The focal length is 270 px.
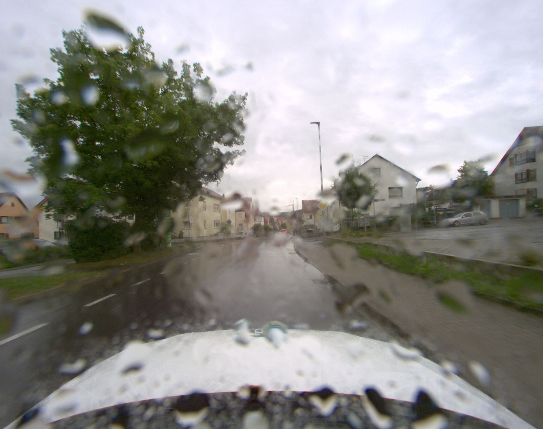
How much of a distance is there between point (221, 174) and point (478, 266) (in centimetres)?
1263

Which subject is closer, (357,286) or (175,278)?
(357,286)

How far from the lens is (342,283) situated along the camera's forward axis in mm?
6952

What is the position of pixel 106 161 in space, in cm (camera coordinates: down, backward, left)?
(-193, -991, 616)

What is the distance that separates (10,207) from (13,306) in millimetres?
50407

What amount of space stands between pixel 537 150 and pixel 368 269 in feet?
157

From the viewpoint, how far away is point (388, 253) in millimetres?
9951

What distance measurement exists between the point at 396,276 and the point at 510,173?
52.1 metres

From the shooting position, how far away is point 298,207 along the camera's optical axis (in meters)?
18.4

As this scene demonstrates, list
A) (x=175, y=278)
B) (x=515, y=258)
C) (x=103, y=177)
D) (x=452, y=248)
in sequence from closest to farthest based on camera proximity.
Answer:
(x=515, y=258), (x=175, y=278), (x=452, y=248), (x=103, y=177)

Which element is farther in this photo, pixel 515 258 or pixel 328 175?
pixel 328 175

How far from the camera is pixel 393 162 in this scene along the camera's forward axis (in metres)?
37.5

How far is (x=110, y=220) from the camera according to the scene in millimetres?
12542

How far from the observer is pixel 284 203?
1835 cm

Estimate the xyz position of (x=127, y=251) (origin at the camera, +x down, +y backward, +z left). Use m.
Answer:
(2.07, -14.97, 8.22)

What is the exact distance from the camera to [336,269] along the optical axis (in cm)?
928

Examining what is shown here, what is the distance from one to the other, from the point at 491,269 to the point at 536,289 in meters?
1.43

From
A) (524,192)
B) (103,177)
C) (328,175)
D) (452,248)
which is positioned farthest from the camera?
(524,192)

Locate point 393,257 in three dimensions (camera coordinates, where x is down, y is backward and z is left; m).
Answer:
(1.28, -8.27, -3.62)

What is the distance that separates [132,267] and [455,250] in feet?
36.2

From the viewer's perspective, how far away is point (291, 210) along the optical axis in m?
18.3

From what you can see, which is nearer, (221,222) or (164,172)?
(164,172)

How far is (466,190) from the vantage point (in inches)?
2009
